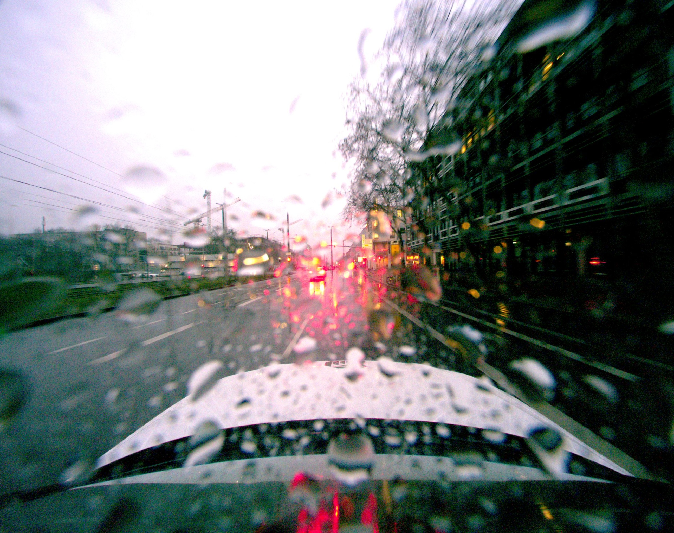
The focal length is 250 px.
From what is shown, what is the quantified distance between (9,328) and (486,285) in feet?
60.4

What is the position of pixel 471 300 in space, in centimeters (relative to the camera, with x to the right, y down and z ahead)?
(556, 149, 1079)

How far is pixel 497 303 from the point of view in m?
9.76

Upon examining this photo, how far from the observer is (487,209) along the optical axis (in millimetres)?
22359

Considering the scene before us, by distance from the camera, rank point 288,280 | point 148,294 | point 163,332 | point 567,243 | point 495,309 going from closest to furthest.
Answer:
point 163,332 → point 495,309 → point 148,294 → point 567,243 → point 288,280

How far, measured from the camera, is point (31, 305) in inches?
410

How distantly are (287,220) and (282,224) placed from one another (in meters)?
1.16

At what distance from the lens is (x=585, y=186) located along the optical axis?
13575 mm

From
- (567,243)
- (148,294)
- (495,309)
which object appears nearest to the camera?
(495,309)

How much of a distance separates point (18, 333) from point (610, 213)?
2284 cm

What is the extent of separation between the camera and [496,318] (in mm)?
7185

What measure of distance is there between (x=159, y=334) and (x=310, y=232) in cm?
4624

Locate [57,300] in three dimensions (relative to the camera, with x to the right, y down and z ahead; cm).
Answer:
(-1422, 174, 1261)

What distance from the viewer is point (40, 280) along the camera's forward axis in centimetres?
4355

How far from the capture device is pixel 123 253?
25.3 m

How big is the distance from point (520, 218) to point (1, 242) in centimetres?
3552

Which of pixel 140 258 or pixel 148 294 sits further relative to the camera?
pixel 140 258

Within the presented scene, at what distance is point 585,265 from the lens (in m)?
14.8

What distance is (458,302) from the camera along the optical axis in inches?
405

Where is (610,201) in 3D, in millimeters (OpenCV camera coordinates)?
(13166, -3075, 12364)

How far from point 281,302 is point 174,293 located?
36787 mm

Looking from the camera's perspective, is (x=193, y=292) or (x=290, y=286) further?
(x=290, y=286)

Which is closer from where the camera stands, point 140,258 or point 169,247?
point 169,247
